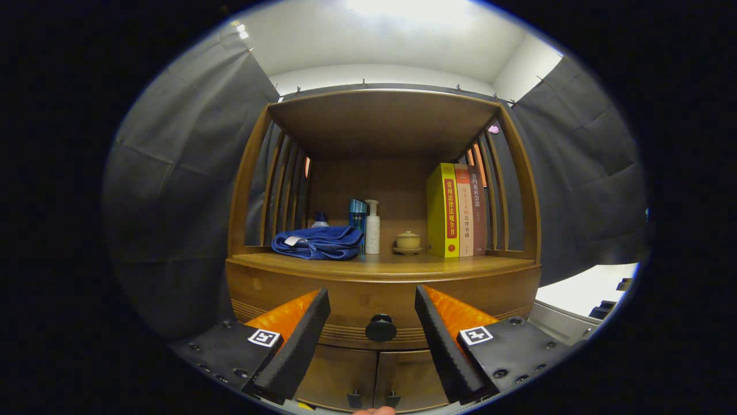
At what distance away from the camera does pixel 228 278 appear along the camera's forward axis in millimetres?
252

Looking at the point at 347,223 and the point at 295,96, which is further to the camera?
the point at 295,96

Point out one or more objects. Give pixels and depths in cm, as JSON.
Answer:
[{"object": "drawer", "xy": [380, 314], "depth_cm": 23.1}]

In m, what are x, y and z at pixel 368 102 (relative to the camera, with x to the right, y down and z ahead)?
(-0.011, -0.300, 0.365)

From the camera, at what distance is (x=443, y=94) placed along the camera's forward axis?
31.7 cm

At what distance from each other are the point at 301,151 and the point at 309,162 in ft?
0.307

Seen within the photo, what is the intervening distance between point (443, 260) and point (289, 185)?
478 mm

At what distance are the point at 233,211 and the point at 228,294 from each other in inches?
27.04

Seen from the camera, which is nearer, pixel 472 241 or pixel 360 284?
pixel 360 284

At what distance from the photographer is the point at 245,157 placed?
0.312 meters

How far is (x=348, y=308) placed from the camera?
24.0 centimetres

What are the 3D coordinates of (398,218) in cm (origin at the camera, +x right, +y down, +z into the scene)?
(8.5, 1.1, 65.3)

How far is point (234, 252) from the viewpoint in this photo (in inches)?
11.32

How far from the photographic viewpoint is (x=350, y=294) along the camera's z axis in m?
0.243

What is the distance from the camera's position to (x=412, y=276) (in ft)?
0.819

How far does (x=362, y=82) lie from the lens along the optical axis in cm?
128.9

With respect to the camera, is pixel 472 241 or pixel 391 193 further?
pixel 391 193

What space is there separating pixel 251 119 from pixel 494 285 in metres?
1.457
